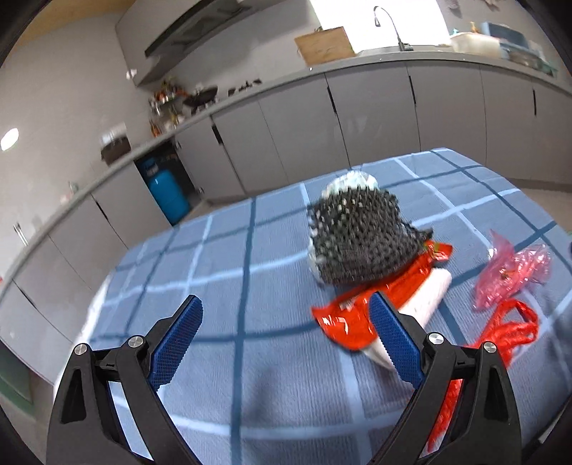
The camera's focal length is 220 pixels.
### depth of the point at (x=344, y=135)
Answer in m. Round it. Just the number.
1.09

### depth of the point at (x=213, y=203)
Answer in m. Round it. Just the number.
1.88

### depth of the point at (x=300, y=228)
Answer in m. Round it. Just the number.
0.34

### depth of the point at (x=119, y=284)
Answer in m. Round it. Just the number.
0.40

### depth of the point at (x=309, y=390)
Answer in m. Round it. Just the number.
0.15

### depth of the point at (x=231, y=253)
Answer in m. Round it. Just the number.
0.35

